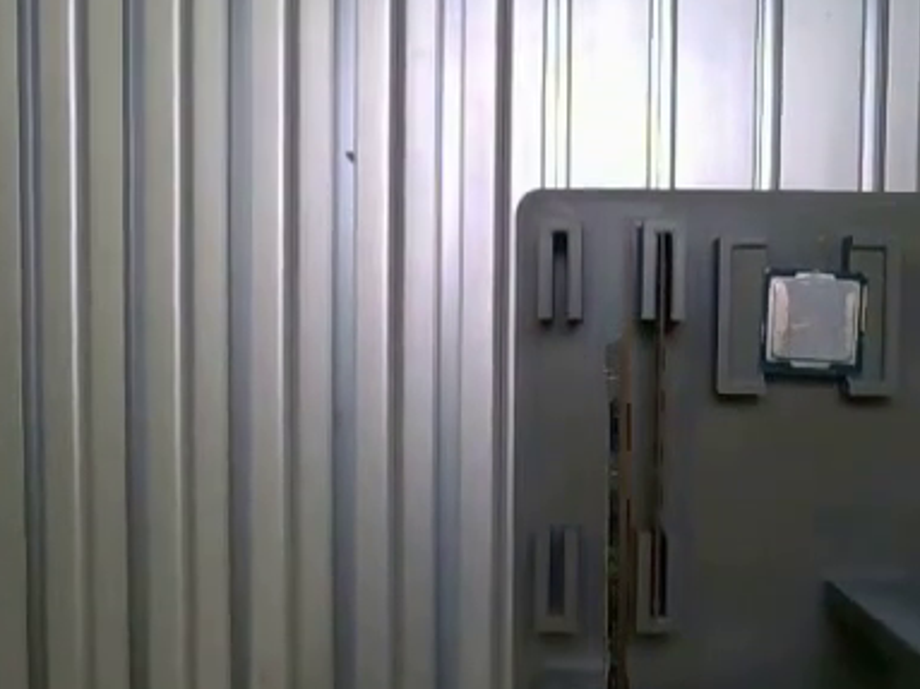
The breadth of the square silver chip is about 1.3 inches.
